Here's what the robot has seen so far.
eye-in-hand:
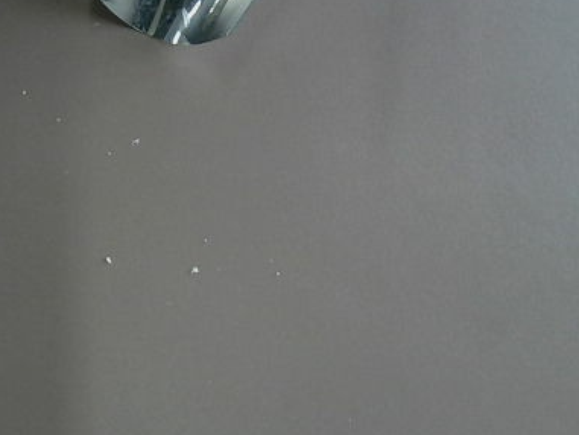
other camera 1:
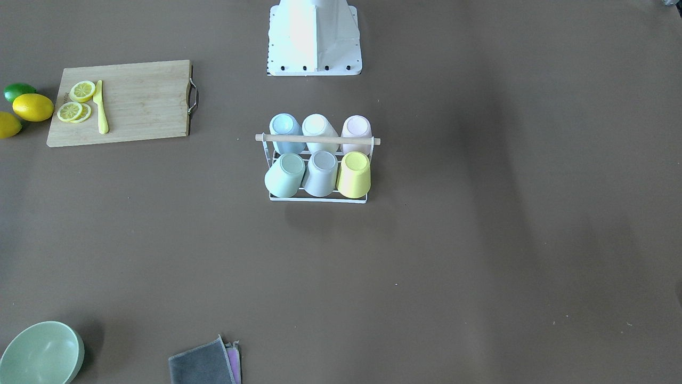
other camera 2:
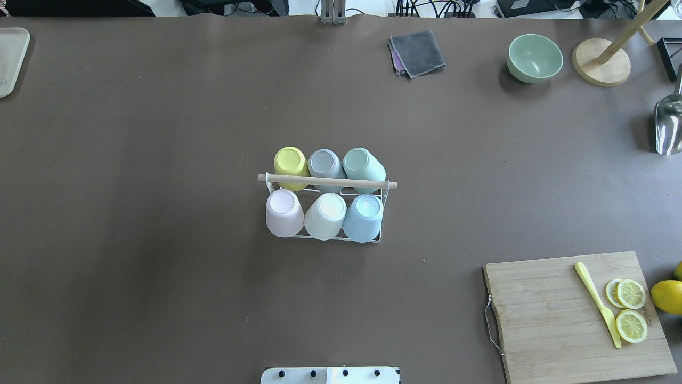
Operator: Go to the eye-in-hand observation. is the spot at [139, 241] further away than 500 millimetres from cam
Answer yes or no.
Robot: No
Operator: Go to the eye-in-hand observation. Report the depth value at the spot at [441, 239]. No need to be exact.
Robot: 330 millimetres
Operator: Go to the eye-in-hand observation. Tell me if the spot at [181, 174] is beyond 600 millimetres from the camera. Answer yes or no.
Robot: No
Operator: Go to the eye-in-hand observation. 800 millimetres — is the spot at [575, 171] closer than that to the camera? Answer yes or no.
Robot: Yes
